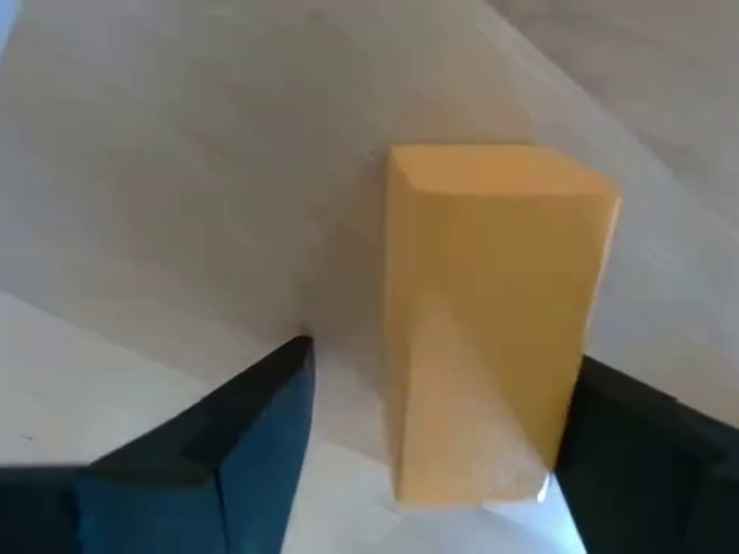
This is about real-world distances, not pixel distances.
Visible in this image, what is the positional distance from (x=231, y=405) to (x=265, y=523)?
0.060ft

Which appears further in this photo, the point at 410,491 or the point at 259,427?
the point at 410,491

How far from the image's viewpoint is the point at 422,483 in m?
0.089

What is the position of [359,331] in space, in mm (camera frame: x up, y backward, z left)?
(-12, -108, 2)

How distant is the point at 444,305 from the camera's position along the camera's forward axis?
0.244 feet

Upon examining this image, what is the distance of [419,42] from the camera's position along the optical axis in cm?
8.4

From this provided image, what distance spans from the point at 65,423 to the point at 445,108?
0.340 feet

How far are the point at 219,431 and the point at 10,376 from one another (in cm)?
6.7

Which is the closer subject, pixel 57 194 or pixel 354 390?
pixel 57 194

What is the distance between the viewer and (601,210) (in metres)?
0.069

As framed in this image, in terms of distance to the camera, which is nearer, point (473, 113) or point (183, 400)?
point (473, 113)

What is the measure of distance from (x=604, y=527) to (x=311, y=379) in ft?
0.182

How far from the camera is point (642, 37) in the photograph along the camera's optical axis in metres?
0.088

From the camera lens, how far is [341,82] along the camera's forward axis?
0.085 m

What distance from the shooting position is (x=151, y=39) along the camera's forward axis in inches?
3.09

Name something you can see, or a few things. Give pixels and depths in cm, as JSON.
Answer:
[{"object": "orange block", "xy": [491, 314], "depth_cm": 7.5}]

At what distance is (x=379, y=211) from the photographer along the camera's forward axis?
3.83 inches

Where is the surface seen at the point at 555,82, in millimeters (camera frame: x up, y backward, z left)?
(36, -89, -34)
